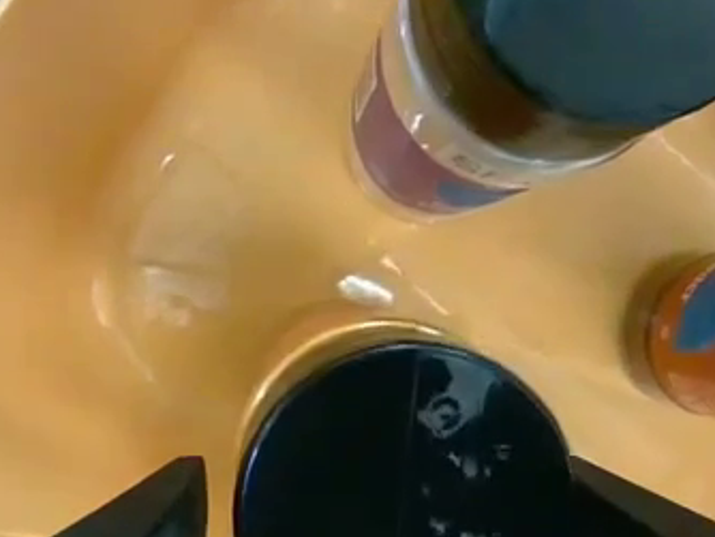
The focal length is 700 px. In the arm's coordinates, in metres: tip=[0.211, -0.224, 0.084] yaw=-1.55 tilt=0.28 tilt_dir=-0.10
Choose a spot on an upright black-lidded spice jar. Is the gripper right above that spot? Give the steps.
Upright black-lidded spice jar: pixel (399, 508)
Going straight down, the gripper lands at: (395, 490)
Error right in the picture ≈ -0.001 m
Error up in the picture ≈ 0.001 m
Picture right, in the arm's axes = (cos(yaw), sin(yaw)) = (cos(-1.55), sin(-1.55)) = (0.021, -1.000)
Picture up, in the arm's axes = (-sin(yaw), cos(yaw)) = (1.000, 0.021)
Move = error right × picture right + error up × picture up = -0.001 × (0.021, -1.000) + 0.001 × (1.000, 0.021) = (0.001, 0.001) m
Goal = tip + move = (0.211, -0.224) + (0.001, 0.001) = (0.212, -0.223) m
Length of the move = √(0.001² + 0.001²) = 0.001 m
Lined up (within 0.02 m)? 0.001 < 0.02, so yes
